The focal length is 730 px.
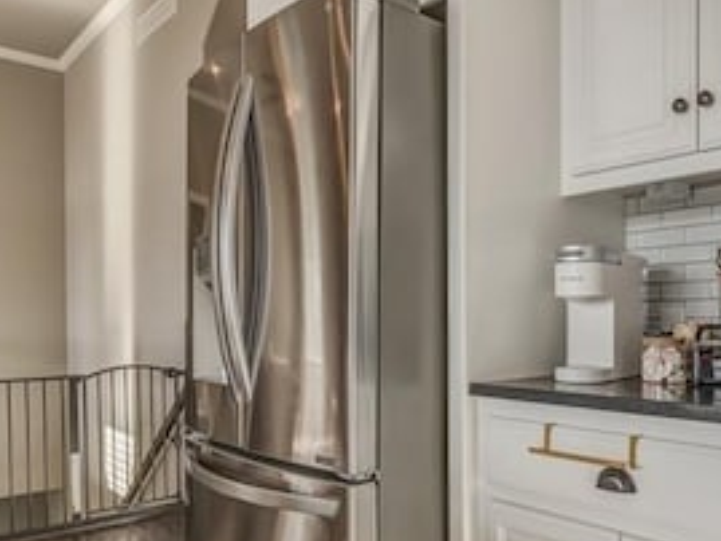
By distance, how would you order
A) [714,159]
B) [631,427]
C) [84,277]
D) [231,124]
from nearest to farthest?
[631,427]
[714,159]
[231,124]
[84,277]

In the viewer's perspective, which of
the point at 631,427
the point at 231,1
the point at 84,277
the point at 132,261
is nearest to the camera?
the point at 631,427

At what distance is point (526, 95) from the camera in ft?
6.02

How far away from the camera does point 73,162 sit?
6.77 meters

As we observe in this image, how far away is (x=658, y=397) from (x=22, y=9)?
590 cm

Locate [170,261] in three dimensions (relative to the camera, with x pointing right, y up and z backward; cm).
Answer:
(-105, 3, -457)

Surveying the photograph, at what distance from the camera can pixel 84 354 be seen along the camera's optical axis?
20.5 ft

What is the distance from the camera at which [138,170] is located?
17.2 ft

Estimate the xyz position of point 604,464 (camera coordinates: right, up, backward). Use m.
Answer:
(0.48, -0.38, -1.35)

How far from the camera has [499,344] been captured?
1.74 m

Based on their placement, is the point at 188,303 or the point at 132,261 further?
the point at 132,261

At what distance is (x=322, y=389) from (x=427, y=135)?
0.63m

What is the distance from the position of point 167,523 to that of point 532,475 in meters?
2.86

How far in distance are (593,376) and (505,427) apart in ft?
0.79

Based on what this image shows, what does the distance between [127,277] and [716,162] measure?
440 cm

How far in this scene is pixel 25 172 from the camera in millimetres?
6911

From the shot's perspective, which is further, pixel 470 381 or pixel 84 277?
pixel 84 277

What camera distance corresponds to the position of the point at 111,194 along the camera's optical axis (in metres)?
5.74

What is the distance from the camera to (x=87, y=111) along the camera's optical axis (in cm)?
644

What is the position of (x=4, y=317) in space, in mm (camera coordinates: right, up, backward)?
(-2819, -424, -6624)

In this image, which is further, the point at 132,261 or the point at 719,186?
the point at 132,261

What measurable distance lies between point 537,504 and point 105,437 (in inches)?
168

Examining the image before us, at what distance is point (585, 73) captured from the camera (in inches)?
72.5
